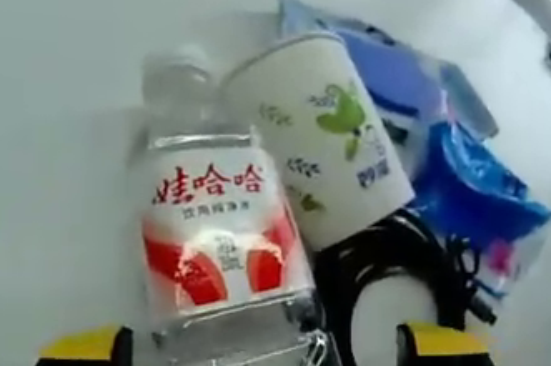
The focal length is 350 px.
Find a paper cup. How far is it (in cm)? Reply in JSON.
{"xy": [302, 93], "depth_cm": 13.5}
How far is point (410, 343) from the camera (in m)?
0.086
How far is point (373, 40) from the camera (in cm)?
28.9
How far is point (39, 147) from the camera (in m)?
0.146
